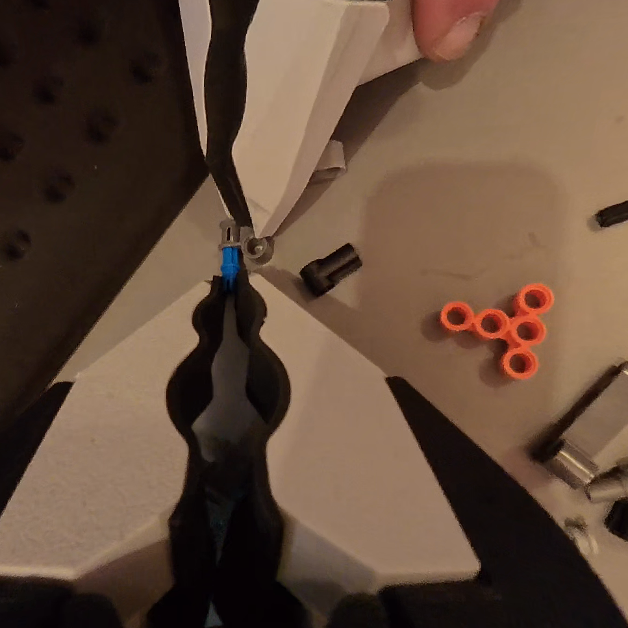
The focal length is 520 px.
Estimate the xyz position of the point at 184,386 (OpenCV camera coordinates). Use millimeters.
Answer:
(-25, 14, 95)

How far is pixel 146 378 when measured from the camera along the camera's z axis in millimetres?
90

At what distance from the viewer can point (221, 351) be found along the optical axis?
0.151 metres

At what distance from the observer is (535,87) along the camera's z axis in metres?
0.153

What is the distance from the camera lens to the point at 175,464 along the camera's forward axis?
0.243 ft

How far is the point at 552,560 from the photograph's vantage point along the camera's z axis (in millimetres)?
70

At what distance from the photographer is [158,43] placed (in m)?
0.148

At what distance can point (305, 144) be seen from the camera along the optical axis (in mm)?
120

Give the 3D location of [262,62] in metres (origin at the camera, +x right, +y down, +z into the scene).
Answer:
(-0.012, -0.053, 0.111)

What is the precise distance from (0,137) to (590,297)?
172 mm

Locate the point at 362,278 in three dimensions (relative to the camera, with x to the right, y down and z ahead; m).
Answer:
(0.012, -0.009, 0.150)

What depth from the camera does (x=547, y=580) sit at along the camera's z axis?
0.068 metres

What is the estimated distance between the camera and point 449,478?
0.260 feet
